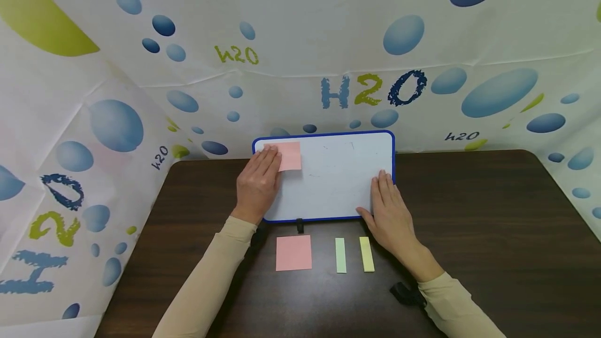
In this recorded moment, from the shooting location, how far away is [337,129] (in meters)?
0.536

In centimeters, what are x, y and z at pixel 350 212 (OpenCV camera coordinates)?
(9.5, 10.9, 49.9)

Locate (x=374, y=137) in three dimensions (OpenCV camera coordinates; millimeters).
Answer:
(140, -72, 468)

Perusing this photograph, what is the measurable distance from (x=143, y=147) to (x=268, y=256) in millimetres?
419

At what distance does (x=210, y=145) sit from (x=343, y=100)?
0.368 metres

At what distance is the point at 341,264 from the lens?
0.463 m

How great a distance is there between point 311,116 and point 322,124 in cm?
3.7

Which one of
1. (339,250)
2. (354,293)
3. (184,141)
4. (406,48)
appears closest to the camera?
(406,48)

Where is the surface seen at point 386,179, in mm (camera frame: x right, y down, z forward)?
(168, 27, 475)

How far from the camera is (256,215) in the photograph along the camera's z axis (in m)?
0.425

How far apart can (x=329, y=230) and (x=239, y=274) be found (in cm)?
21.9

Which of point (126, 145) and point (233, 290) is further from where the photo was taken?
point (126, 145)

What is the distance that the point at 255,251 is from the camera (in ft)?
1.618

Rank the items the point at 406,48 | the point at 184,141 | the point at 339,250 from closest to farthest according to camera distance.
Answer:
1. the point at 406,48
2. the point at 339,250
3. the point at 184,141

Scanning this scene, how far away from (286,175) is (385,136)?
22.7cm

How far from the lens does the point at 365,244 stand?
1.585ft

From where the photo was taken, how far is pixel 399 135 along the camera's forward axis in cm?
61.6

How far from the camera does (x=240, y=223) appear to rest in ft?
1.358

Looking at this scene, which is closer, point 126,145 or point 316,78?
point 316,78

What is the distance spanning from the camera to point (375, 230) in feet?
1.431

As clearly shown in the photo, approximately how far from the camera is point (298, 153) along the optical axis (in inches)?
18.75

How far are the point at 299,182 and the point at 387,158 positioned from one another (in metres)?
0.196

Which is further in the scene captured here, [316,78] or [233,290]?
[233,290]
